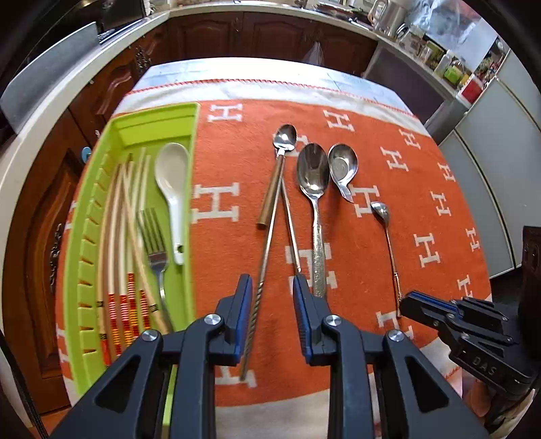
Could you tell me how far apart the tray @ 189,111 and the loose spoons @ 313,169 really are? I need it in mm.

about 157 millimeters

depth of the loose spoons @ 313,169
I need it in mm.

about 214 millimeters

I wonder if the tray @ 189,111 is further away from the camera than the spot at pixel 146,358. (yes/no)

yes

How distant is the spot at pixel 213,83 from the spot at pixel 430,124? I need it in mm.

about 828 millimeters

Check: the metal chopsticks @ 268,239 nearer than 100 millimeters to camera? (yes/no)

no

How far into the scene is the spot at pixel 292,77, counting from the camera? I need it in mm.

about 338 millimeters

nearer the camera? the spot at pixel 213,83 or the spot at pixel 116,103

the spot at pixel 213,83

